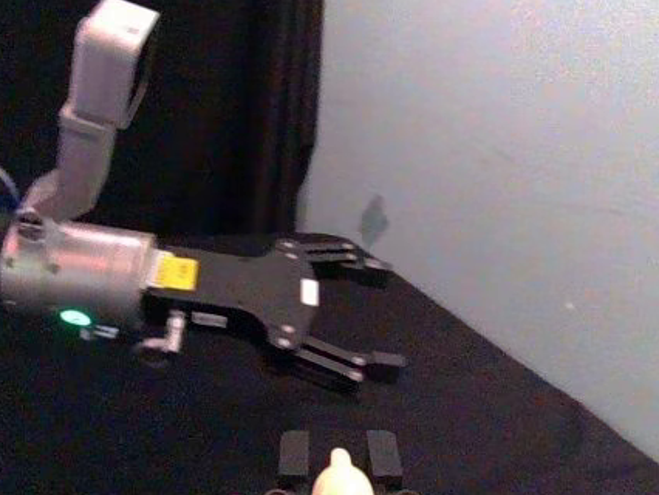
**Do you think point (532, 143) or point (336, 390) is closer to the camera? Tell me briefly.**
Weighing point (532, 143) against point (336, 390) for camera distance, the nearer is point (336, 390).

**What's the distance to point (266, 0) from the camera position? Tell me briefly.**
Point (266, 0) appears at a camera distance of 36.4 in.

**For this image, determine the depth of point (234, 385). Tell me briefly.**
From where the picture was taken, point (234, 385) is about 19.6 in away.

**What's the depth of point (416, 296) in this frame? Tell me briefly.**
From where the picture was taken, point (416, 296) is about 28.5 in away.

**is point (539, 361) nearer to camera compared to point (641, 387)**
No.

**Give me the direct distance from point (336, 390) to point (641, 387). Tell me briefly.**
The straight-line distance between point (336, 390) and point (641, 387) is 11.6 in.

